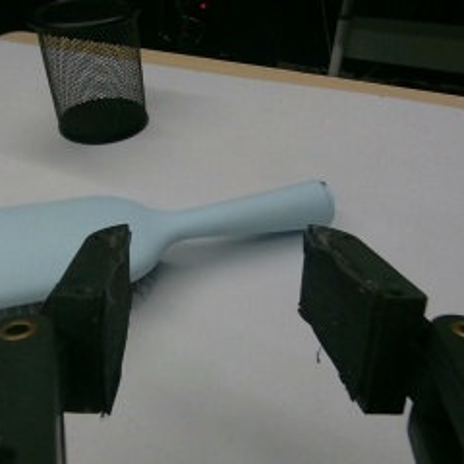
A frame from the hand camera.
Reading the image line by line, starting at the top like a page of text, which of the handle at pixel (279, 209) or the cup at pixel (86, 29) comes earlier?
The cup

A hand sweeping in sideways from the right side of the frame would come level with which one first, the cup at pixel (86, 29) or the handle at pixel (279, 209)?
The handle

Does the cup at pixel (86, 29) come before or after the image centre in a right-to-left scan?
After

